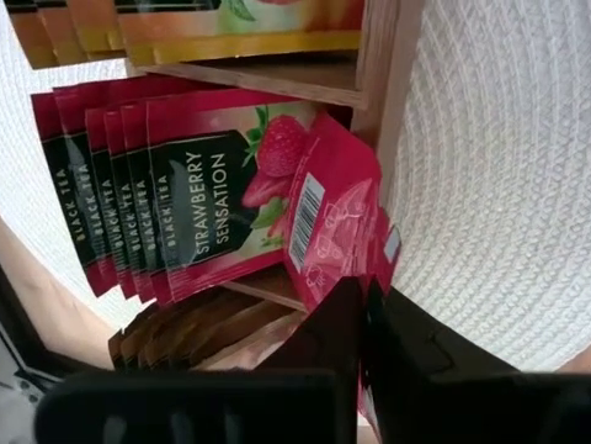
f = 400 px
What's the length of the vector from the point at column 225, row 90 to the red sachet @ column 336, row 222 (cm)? Approx. 4.5 centimeters.
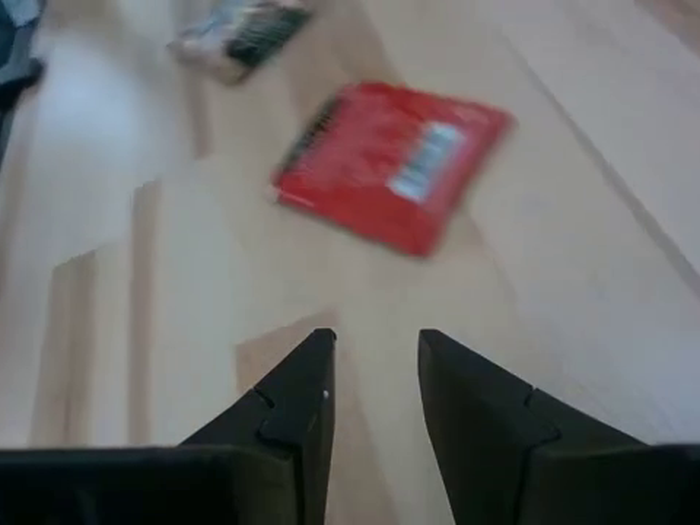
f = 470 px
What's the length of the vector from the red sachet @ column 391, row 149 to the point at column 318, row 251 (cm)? Approx. 4.6 centimeters.
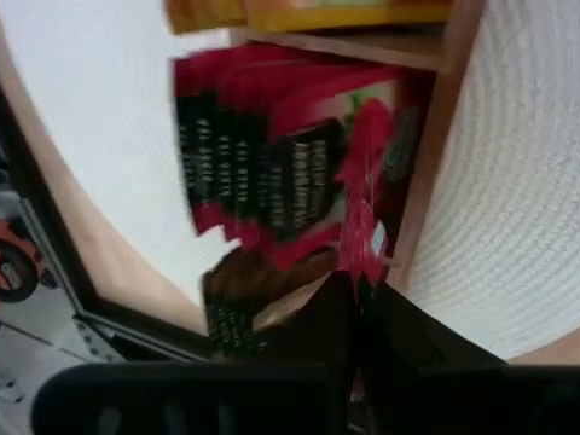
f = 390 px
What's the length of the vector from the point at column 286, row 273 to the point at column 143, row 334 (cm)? Approx. 27.7 centimeters.
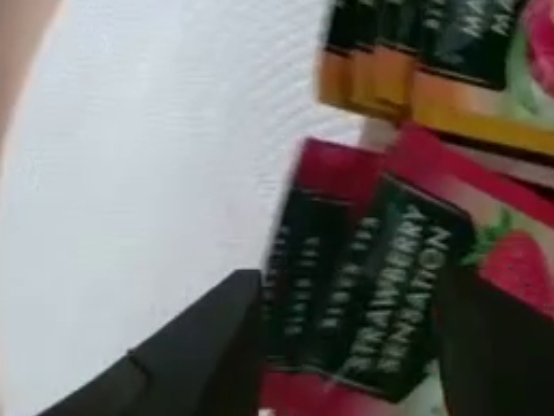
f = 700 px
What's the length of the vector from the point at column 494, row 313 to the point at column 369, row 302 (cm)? Approx. 5.8 centimeters.
